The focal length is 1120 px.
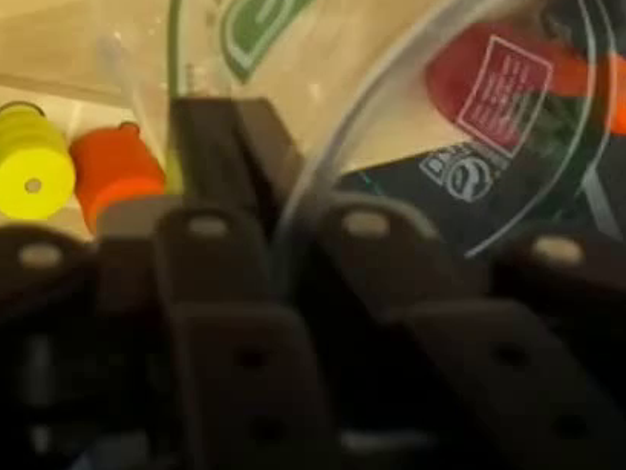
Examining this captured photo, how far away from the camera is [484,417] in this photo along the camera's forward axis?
0.315 feet

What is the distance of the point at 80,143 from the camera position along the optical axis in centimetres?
49.0

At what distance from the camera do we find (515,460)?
91mm

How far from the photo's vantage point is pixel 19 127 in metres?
0.459

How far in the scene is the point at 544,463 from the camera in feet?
0.300

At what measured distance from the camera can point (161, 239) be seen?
0.401ft

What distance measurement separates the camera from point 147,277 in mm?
122

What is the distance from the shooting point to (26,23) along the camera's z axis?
46.8 cm

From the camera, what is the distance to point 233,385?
0.311ft
